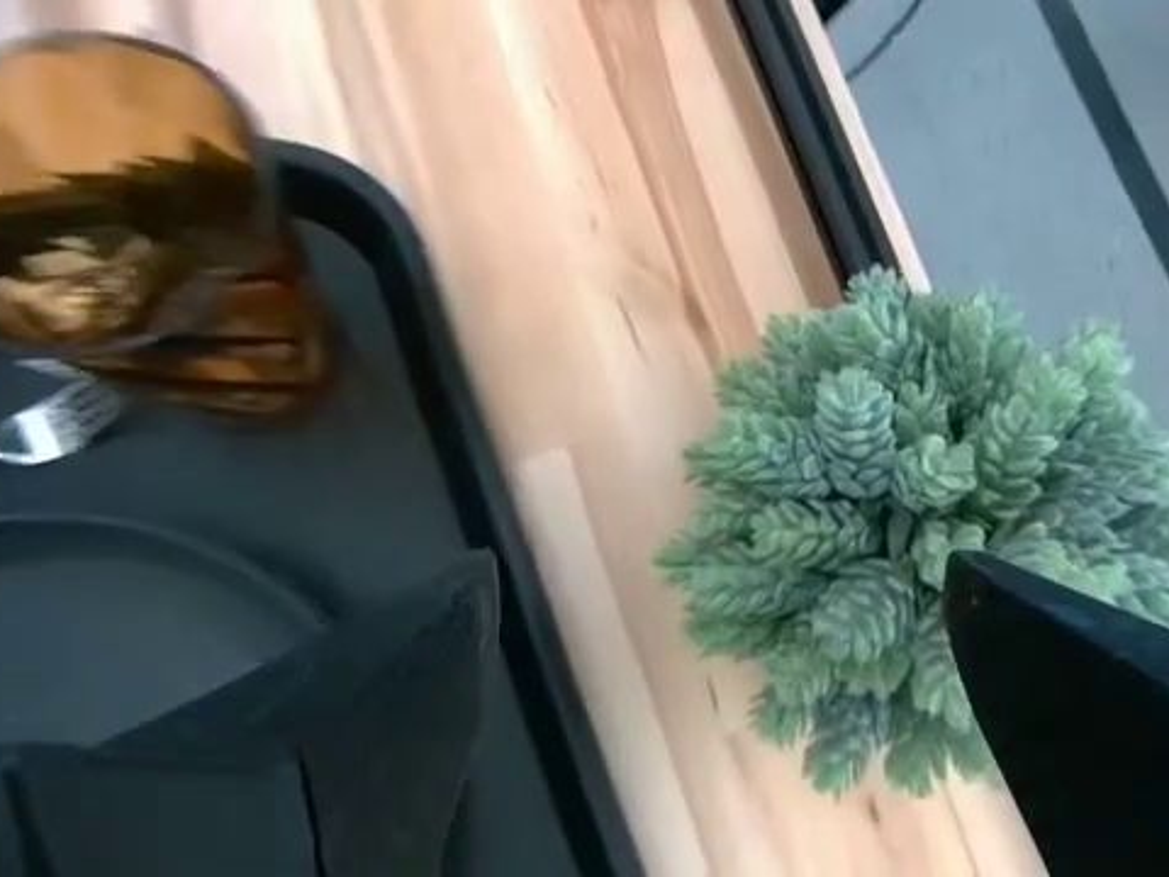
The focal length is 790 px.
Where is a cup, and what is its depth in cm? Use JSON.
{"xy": [93, 230], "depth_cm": 21.0}
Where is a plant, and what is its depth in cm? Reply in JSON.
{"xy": [916, 439], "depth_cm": 19.4}
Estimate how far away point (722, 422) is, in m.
0.22
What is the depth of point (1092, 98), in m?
1.50
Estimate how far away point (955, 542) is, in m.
0.19
